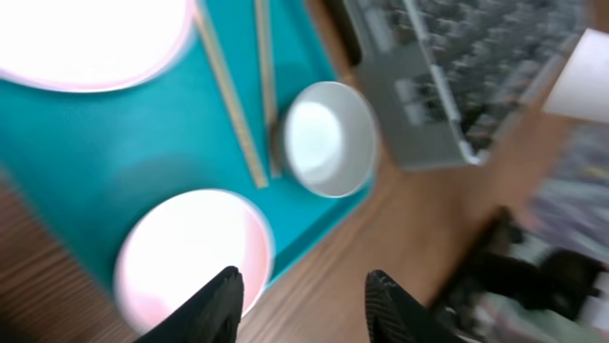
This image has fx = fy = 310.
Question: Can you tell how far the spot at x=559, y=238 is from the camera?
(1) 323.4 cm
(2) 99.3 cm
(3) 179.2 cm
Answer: 2

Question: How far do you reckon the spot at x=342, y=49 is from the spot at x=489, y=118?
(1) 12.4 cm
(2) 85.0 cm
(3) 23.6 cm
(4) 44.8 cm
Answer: 3

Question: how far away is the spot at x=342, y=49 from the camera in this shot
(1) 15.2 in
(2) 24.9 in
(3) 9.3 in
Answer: 1

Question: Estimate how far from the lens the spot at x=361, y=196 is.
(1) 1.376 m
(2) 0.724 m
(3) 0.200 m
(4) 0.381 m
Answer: 4

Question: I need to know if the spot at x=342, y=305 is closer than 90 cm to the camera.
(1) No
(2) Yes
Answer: 2

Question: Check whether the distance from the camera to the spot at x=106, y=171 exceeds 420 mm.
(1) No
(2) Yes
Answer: 1

